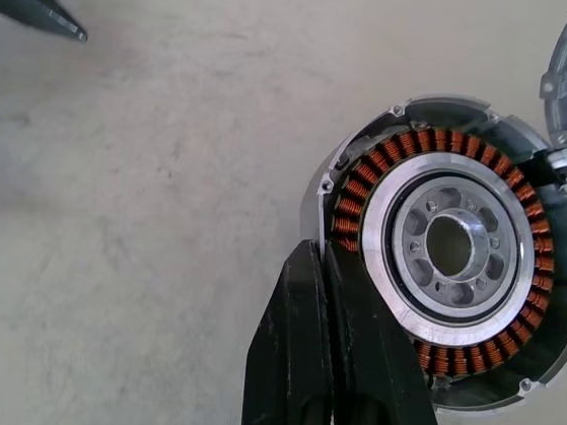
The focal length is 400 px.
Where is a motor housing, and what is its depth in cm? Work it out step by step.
Pixel: (450, 248)
Edge pixels: (372, 121), (562, 366)
Span in the image = √((562 - 372)² + (366 - 121)²) = 310 px
Actual span ≈ 8.4 cm
Depth = focal length · actual span / span in the image = 400 · 8.4 / 310 = 10.8 cm
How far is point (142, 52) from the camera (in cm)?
20.7
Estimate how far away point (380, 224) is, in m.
0.120
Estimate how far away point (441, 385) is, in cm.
10.5
